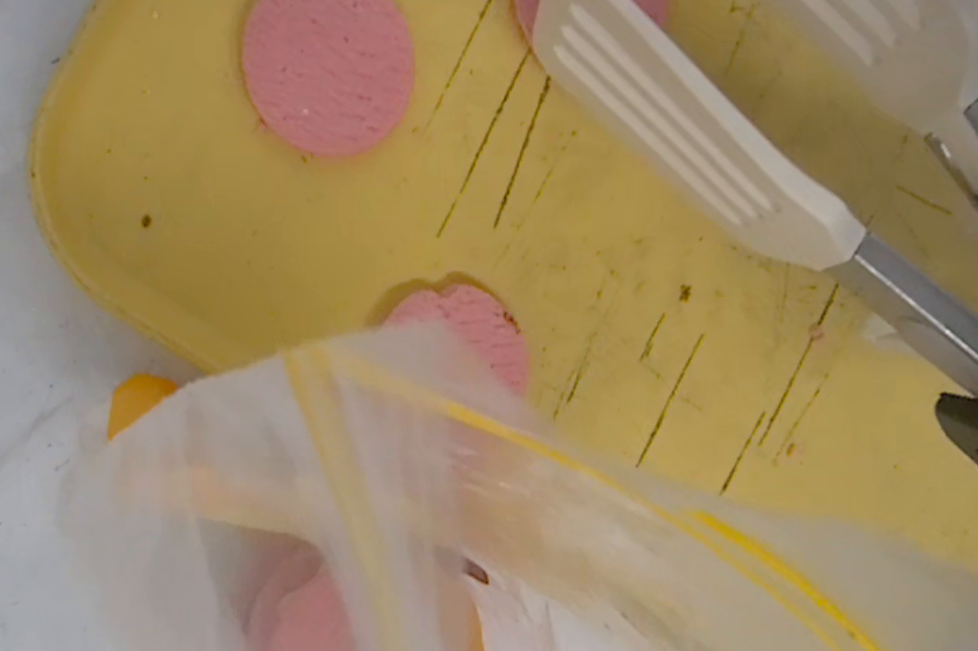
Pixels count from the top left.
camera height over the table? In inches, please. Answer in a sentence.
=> The camera is 9.6 inches above the table.
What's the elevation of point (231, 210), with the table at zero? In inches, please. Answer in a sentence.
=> Relative to the table, the height of point (231, 210) is 0.0 inches.
